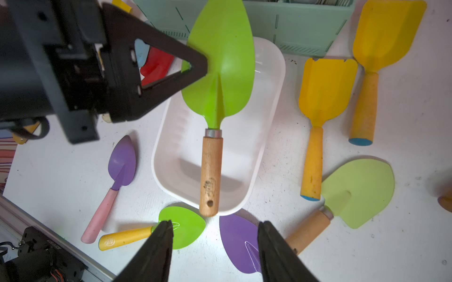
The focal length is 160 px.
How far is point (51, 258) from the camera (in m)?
0.339
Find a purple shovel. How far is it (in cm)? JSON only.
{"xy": [123, 158], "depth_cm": 32.6}
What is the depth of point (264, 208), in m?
0.263
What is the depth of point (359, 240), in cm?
22.8
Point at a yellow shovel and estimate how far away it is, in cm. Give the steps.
Position in the image: (328, 75)
Edges: (301, 181), (333, 59)
Size in the image = √((333 − 301)² + (181 − 59)²) = 126 px
Real size ≈ 18.3 cm
Depth = focal length × real size / size in the image = 160 × 18.3 / 126 = 23.2 cm
